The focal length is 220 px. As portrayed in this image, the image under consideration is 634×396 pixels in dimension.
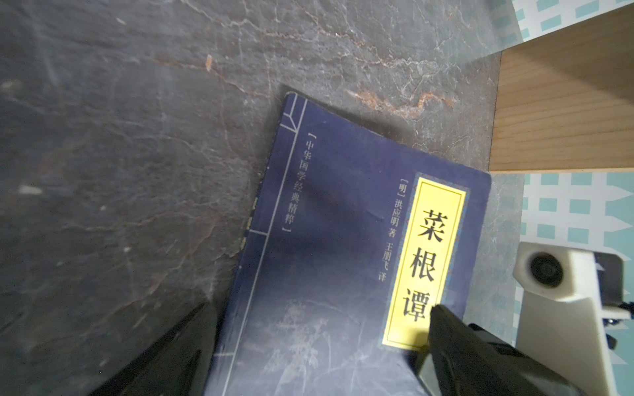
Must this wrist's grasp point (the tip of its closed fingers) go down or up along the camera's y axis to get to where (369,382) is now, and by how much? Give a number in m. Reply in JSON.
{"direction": "down", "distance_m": 0.047}

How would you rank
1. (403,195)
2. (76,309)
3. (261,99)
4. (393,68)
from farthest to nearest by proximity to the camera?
(393,68) → (403,195) → (261,99) → (76,309)

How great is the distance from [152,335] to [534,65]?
51.6cm

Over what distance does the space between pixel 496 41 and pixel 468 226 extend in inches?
14.95

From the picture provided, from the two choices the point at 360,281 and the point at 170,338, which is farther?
the point at 360,281

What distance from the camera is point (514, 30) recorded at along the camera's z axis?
1.398 feet

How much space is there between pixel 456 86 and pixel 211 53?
27.0 centimetres

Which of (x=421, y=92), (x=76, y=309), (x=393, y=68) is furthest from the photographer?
(x=421, y=92)

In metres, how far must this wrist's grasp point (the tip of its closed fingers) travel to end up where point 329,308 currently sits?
0.02

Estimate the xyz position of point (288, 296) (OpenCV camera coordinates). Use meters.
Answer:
(-0.016, 0.049, 0.110)

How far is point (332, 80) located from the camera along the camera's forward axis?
0.14m

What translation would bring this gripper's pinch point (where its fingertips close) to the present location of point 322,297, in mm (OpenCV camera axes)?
(2, 1, 21)

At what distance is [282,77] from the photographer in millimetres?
116

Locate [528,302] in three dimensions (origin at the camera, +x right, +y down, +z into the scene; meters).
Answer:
(0.152, 0.077, 0.162)

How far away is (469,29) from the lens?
0.918 ft

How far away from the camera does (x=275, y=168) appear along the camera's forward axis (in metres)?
0.11

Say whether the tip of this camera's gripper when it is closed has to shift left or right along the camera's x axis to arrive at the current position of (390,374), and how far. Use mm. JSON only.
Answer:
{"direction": "right", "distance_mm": 39}

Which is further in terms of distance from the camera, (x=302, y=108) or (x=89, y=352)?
(x=302, y=108)

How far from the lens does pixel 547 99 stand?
0.31 meters

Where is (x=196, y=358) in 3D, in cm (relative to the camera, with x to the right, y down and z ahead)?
(-4.8, 6.0, 8.5)

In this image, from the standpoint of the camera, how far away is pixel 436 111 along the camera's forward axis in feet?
0.75

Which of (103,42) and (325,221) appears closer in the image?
(103,42)

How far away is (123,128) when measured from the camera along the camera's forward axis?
0.08 metres

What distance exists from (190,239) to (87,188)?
0.04 meters

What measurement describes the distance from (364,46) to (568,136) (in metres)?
0.32

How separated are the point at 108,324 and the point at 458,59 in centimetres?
35.3

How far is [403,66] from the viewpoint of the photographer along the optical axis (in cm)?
18.8
